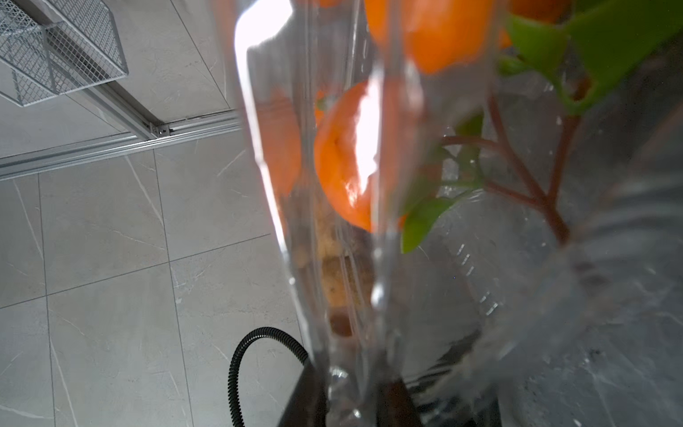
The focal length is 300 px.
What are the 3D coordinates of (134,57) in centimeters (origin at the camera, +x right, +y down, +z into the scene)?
(-35.5, -25.1, 51.7)

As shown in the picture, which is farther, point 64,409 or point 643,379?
point 64,409

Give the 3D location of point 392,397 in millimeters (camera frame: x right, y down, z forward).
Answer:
(13, 41, 75)

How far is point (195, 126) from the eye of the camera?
2.399ft

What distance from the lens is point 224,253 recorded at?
716 millimetres

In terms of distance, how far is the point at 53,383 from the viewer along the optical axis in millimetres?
669

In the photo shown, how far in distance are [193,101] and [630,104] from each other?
74.6 centimetres

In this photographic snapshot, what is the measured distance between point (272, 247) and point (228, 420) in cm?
34.3

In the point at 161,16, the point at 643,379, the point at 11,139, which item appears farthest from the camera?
the point at 11,139

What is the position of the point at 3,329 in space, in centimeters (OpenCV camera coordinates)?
(-71.0, 22.4, 67.9)

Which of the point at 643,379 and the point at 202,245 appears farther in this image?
the point at 202,245

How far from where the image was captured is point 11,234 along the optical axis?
0.707 meters

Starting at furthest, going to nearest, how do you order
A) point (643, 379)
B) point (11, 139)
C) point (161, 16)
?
point (11, 139)
point (161, 16)
point (643, 379)

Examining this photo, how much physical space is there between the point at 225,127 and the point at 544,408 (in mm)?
762

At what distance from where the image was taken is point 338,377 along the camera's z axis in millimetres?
86

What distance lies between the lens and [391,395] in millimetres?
76

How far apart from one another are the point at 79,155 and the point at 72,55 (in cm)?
41.9

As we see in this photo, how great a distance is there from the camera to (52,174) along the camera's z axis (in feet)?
2.392

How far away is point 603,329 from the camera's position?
0.116 m

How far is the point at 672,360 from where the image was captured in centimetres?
9.4

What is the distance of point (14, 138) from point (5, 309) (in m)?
0.342

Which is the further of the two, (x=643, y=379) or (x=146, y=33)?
(x=146, y=33)

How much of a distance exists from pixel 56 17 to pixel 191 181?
37.7 centimetres
